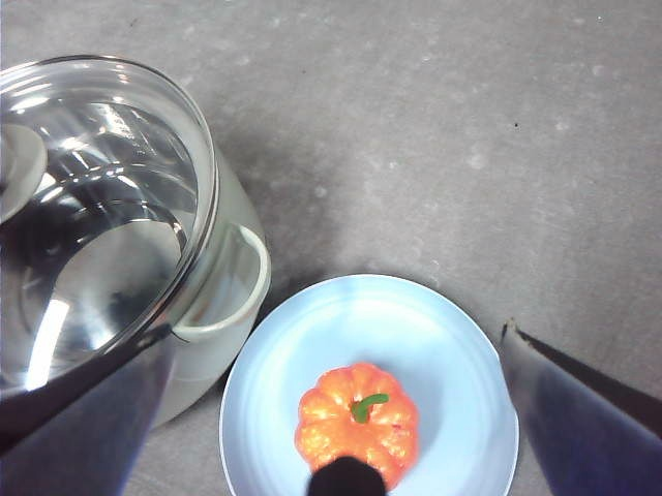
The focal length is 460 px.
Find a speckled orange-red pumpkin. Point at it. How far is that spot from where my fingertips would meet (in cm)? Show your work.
Where the fingertips would meet: pixel (338, 336), depth ~ 13.4 cm
Speckled orange-red pumpkin: pixel (357, 413), depth ~ 28.0 cm
Ahead = object depth - fingertip depth = 28.0 - 13.4 = 14.6 cm
Right of the fingertips ~ 1.1 cm
Down from the fingertips ~ 7.5 cm
Distance = sqrt(ahead**2 + right**2 + down**2) = sqrt(14.6**2 + 1.1**2 + 7.5**2) = 16.5 cm
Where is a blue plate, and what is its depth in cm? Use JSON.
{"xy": [391, 322], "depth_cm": 36.1}
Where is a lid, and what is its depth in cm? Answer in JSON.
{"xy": [109, 180], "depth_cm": 38.3}
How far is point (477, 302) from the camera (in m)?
0.368
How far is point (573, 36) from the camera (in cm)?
48.2
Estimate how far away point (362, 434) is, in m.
0.281
